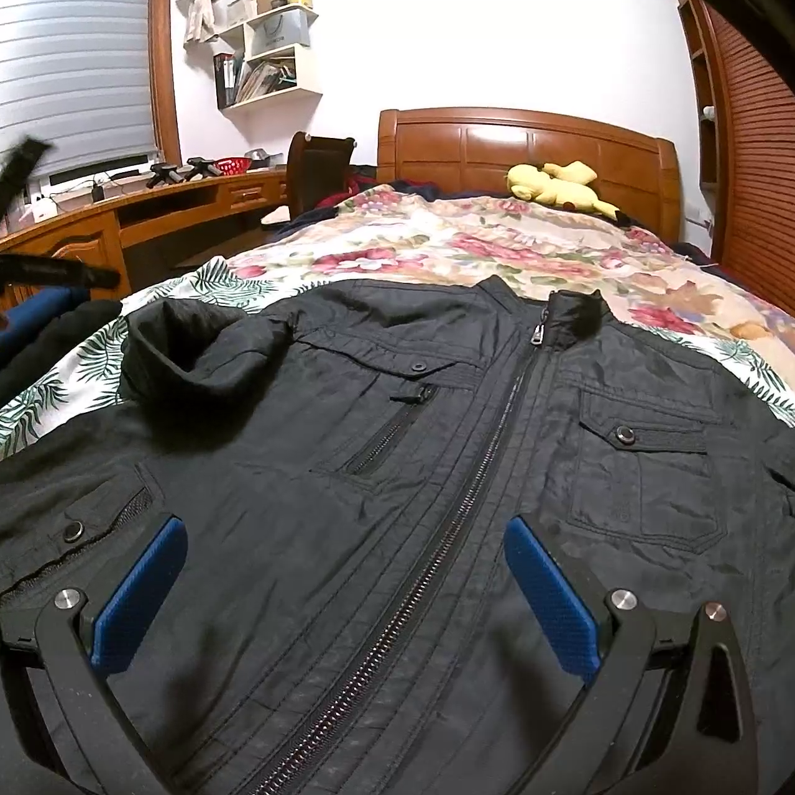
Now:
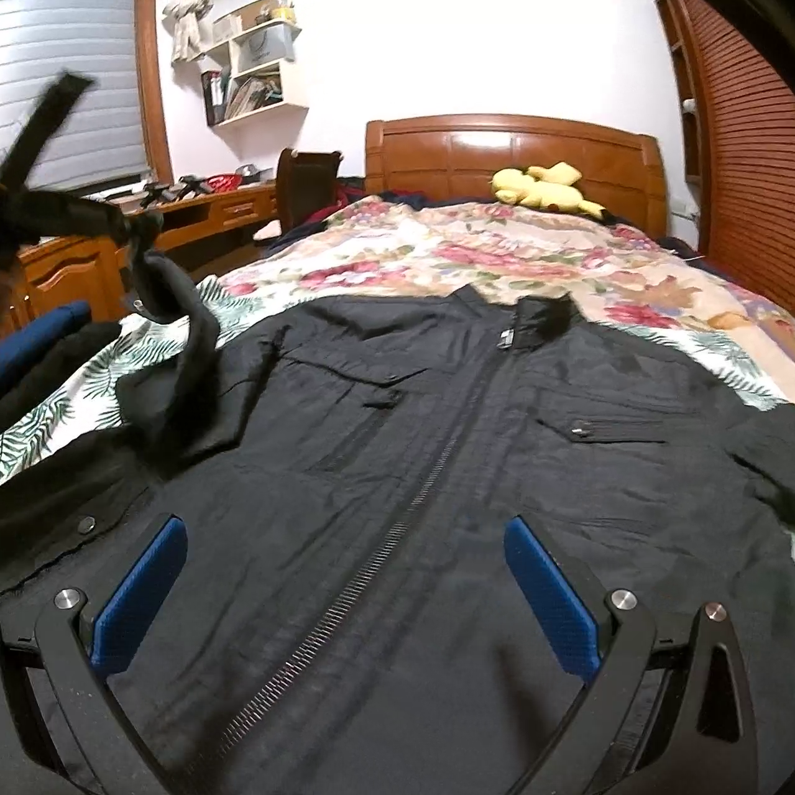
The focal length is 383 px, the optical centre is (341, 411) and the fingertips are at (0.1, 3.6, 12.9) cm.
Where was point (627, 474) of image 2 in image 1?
[673, 486]
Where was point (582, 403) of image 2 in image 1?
[622, 407]
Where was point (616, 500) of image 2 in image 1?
[665, 514]
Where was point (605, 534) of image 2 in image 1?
[658, 552]
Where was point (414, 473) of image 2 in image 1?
[455, 479]
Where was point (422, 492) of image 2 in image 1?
[466, 503]
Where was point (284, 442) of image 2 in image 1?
[302, 439]
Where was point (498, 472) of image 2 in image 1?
[546, 481]
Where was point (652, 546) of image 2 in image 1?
[703, 564]
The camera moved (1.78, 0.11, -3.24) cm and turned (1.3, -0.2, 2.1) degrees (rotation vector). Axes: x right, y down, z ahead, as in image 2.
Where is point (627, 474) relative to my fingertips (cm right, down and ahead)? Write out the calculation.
Match in image 1: (673, 486)
Lens distortion: too large to triangulate
Estimated depth: about 18.9 cm
Right of the camera: about 18.0 cm
Down from the camera: about 3.9 cm
From the fingertips = (right, down, depth) - fingertips = (18.0, 3.9, 18.9) - (0.1, 3.6, 12.9) = (17.9, 0.3, 6.0) cm
Between the fingers? no
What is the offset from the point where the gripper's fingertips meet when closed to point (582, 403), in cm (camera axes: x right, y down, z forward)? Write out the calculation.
Match in image 1: (622, 407)
Lens distortion: too large to triangulate
Estimated depth: about 25.9 cm
Right of the camera: about 19.0 cm
Down from the camera: about -0.7 cm
From the fingertips = (right, down, depth) - fingertips = (19.0, -0.7, 25.9) - (0.1, 3.6, 12.9) = (18.9, -4.3, 13.0) cm
Between the fingers? no
